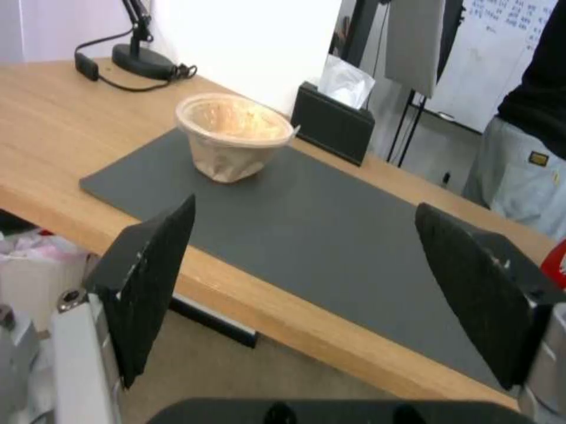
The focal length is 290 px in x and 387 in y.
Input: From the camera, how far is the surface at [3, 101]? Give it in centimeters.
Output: Somewhere near 39.6 cm.
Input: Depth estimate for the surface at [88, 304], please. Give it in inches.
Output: Around 2.9 in.
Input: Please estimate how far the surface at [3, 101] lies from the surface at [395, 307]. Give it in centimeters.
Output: Straight line: 57.1 cm.
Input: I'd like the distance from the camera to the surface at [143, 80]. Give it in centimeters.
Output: 65.3 cm or so.
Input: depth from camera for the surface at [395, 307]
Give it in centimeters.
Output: 35.0 cm from the camera.
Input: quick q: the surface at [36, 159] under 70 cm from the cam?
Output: Yes.
